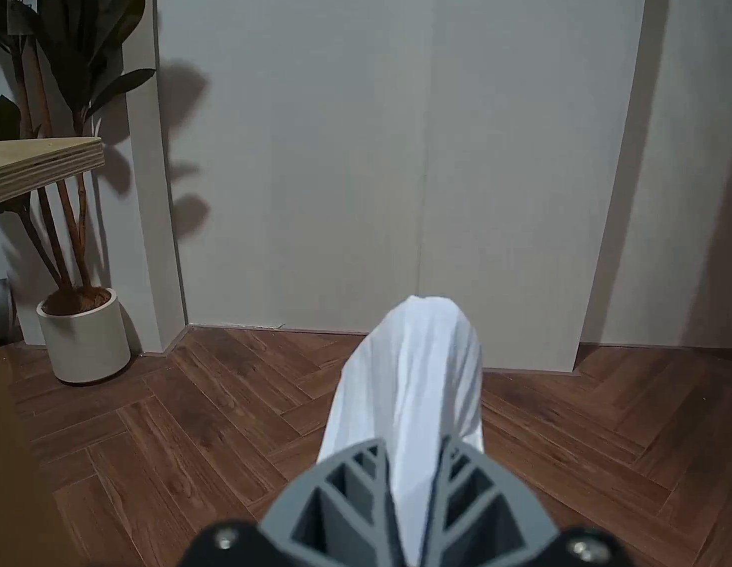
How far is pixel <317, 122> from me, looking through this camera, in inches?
approx. 56.1in
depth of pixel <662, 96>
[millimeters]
approx. 1310mm
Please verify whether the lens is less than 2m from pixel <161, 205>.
yes
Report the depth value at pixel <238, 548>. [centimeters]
approx. 7.4cm
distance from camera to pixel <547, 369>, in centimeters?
approx. 144.4cm
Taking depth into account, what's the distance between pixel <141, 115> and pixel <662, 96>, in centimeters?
approx. 148.4cm
